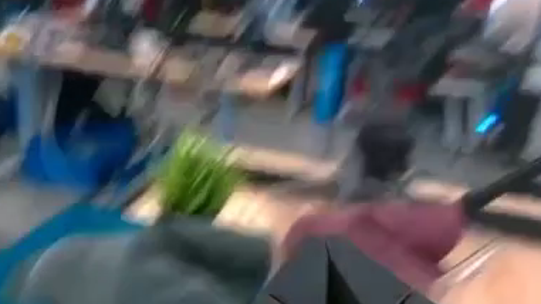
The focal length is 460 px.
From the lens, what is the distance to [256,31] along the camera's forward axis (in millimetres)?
4190

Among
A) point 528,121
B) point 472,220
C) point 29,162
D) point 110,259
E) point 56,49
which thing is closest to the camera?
point 110,259

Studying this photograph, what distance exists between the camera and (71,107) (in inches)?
121.85

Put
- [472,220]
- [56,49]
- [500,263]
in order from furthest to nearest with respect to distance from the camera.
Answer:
[56,49] → [472,220] → [500,263]

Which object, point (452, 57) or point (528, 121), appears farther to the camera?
point (528, 121)

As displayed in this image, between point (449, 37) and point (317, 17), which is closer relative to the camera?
point (449, 37)

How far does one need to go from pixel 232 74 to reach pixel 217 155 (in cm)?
187.7

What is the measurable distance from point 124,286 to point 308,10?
13.293 ft

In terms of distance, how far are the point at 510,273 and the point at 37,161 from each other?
281.1 cm

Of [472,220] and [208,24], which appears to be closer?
[472,220]

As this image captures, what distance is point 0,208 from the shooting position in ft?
8.09

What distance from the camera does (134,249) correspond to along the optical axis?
0.41 metres

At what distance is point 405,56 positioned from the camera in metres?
0.54

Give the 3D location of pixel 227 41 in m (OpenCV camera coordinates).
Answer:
(-0.354, -0.913, 3.907)

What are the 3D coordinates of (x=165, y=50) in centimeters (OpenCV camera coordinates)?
(-58.5, -56.4, 261.9)

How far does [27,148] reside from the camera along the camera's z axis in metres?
2.85

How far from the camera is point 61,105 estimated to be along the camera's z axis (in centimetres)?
300.4

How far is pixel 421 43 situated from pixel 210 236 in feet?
1.07

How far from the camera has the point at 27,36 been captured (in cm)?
255.1

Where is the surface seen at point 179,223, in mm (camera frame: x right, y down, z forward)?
(-88, 70, 447)

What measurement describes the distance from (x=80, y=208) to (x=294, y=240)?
0.26 meters

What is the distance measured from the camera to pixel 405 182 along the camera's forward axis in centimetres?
77.0

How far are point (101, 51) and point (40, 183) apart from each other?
96.0 cm
